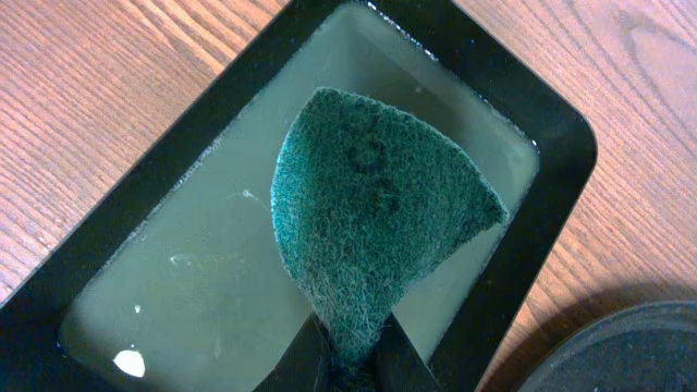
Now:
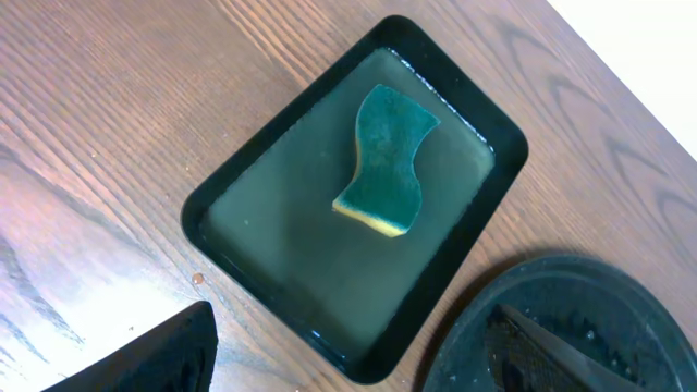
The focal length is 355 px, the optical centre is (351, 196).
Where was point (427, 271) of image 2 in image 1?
[438, 353]
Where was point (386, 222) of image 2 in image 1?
hidden
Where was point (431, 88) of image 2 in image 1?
[434, 58]
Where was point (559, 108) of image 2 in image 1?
[634, 65]
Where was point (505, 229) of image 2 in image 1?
[558, 265]
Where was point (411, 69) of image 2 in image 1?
[401, 31]
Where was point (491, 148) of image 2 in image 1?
[533, 143]
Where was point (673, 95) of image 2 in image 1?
out of view
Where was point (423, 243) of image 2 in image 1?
[430, 307]
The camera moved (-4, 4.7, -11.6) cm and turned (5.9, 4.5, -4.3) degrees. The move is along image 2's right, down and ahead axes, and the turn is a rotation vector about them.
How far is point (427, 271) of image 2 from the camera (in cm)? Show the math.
In image 1: (438, 353)
Lens distortion: small
Without the rotation = (438, 353) rotated by (-5.9, -4.5, 4.3) degrees = (399, 402)
Parallax in y = 402 - 271 = 131 px
Pixels from centre = 402 - 196 = 206 px
Depth = (focal length * move down - pixels from centre * move ahead) / parallax = (355 * 4.7 - 206 * (-11.6)) / 131 = (1668.5 - (-2389.6)) / 131 = 4058.1 / 131 = 31.0 cm
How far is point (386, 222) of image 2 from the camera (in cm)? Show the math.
In image 1: hidden, so can't triangulate
Depth ≈ 28.3 cm
